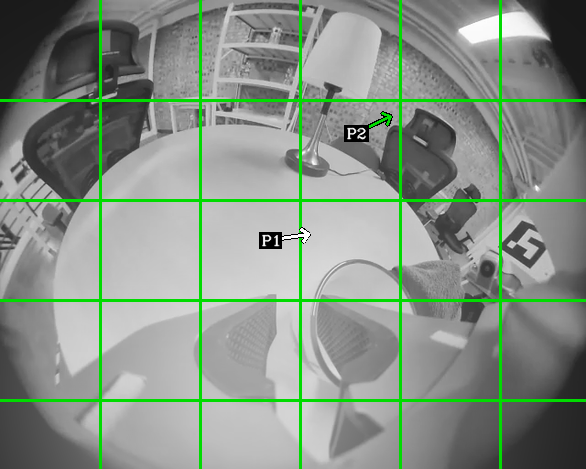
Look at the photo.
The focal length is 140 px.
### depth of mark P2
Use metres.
~1.374 m

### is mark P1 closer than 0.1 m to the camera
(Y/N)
N

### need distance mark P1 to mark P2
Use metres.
~2.377 m

